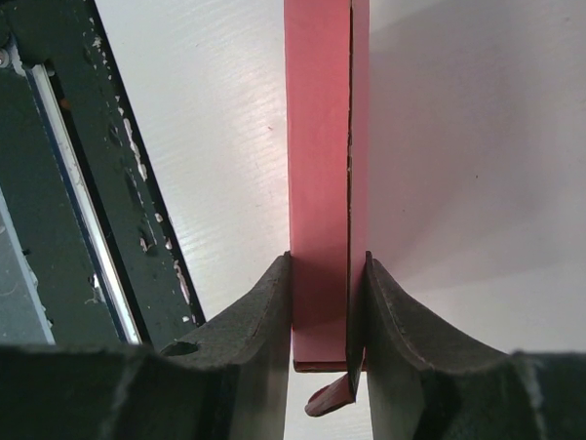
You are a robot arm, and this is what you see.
Please determine how far apart point <14, 62> and point <329, 94> are.
A: 25.9 centimeters
B: 14.5 centimeters
=> A: 25.9 centimeters
what depth is point <329, 94> at
A: 22.2 centimeters
B: 12.9 centimeters
=> B: 12.9 centimeters
Which one's further back, point <14, 62> or point <572, 59>?
A: point <14, 62>
B: point <572, 59>
=> A: point <14, 62>
Taking depth into account, what's the distance between point <42, 60> and point <472, 346>?
A: 59.3 centimeters
B: 31.2 centimeters
=> B: 31.2 centimeters
